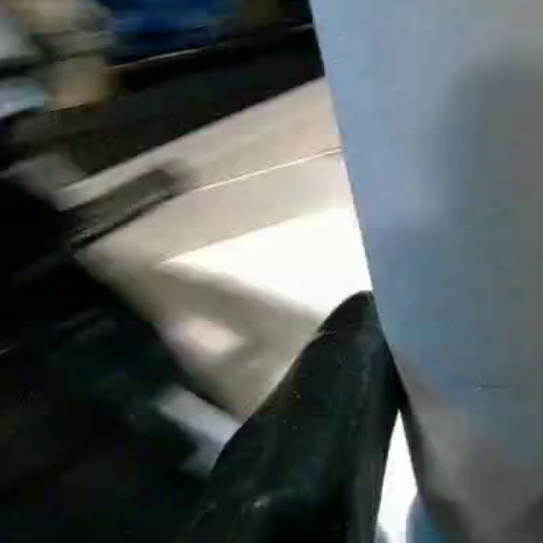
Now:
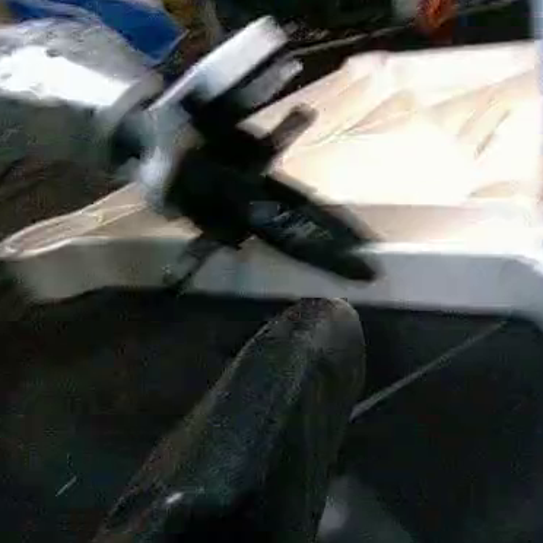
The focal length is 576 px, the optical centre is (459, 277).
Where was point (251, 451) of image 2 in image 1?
on the gripper
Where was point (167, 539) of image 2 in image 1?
on the gripper
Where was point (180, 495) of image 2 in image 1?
on the gripper
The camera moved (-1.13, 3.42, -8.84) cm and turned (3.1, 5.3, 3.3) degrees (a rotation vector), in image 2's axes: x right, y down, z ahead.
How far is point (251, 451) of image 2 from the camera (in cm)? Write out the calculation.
Same point in image 1: it moves with the camera, so can't triangulate
Depth by eye ≈ 6.1 cm
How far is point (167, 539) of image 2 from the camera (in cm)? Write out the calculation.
Same point in image 1: it moves with the camera, so can't triangulate
Depth by eye ≈ 5.2 cm
